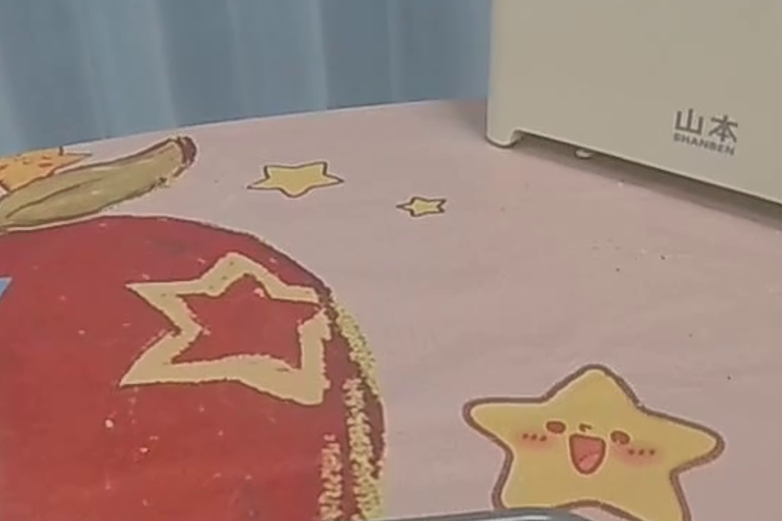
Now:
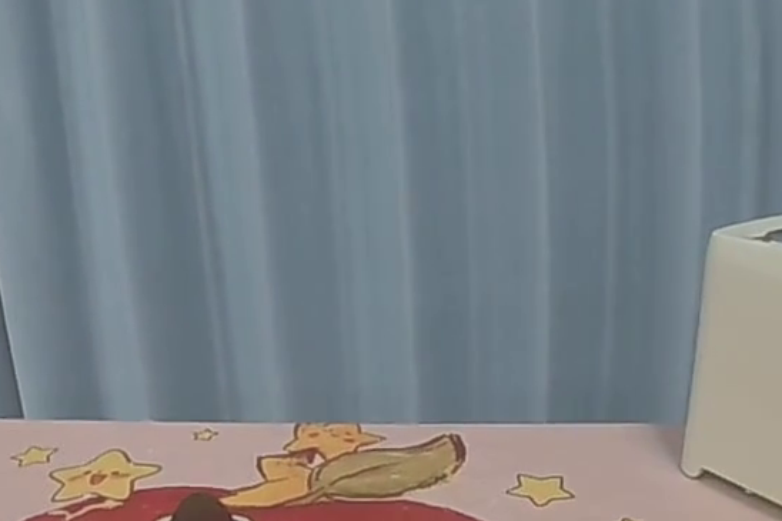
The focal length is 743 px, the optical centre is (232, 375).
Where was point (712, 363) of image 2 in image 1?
out of view
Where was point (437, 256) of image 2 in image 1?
out of view
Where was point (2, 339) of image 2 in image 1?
out of view
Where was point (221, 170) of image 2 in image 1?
out of view
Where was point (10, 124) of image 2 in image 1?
out of view
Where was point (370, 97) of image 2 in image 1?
out of view
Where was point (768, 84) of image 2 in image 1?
out of view
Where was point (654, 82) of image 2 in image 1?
out of view
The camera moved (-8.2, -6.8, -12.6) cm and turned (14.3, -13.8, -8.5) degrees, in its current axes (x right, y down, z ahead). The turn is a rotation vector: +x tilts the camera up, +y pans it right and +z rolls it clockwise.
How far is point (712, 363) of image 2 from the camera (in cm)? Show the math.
In image 1: out of view, so can't triangulate
Depth: about 40.3 cm
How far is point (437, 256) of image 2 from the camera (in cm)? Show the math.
In image 1: out of view, so can't triangulate
Depth: about 98.8 cm
